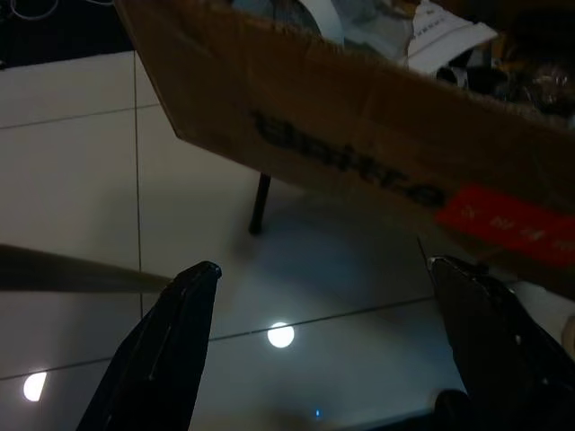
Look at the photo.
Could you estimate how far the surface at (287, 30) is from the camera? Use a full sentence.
The distance from the camera to the surface at (287, 30) is 0.211 m.
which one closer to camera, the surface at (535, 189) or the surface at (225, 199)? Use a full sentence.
Looking at the surface at (535, 189) and the surface at (225, 199), the camera sits closer to the surface at (535, 189).
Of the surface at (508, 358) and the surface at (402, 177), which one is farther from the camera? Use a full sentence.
Out of the surface at (402, 177) and the surface at (508, 358), the one further from the camera is the surface at (402, 177).
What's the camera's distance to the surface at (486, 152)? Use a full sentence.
Relative to the camera, the surface at (486, 152) sits at a depth of 0.218 m.
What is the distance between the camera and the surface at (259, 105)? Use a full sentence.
Looking through the camera, the surface at (259, 105) is about 0.290 m away.
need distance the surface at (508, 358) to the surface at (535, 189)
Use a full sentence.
The surface at (508, 358) and the surface at (535, 189) sit about 0.194 m from each other.
